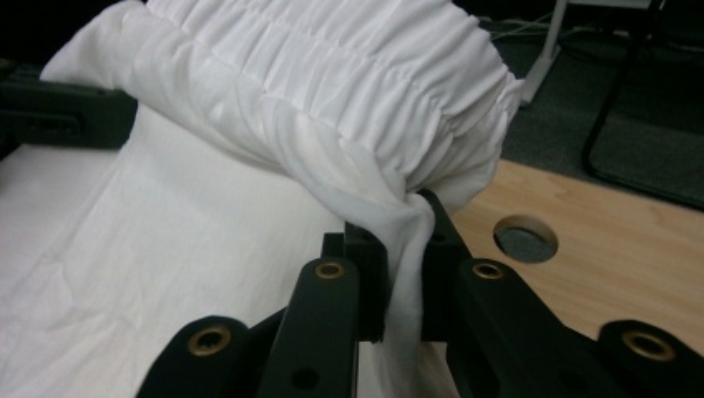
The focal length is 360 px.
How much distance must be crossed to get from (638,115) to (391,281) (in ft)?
5.318

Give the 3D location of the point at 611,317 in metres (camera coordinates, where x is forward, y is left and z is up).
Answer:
(0.245, -0.178, -0.081)

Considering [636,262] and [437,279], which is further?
[636,262]

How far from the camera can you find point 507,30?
5.947ft

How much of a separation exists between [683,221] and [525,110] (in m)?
1.245

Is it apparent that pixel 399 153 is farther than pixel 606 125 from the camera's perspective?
No

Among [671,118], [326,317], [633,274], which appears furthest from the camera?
[671,118]

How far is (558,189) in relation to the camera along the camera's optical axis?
1.071 ft

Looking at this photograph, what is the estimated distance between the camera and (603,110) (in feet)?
3.412

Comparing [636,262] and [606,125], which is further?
[606,125]

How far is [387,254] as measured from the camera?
0.084 m

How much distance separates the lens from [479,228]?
0.309m

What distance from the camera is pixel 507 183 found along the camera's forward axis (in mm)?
340

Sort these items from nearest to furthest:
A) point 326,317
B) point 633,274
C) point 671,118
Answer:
1. point 326,317
2. point 633,274
3. point 671,118

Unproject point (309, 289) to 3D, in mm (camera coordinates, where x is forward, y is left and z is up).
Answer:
(65, 8, -16)

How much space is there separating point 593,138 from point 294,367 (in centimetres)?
128.6

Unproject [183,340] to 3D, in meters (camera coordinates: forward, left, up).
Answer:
(0.055, 0.026, -0.022)

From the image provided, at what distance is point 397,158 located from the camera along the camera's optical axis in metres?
0.097

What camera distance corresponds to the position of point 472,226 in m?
0.311

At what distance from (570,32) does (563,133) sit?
0.806m

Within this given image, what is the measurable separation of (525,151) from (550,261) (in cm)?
108.3

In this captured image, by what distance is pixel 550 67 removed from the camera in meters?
1.556

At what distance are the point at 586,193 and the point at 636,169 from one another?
1051 mm
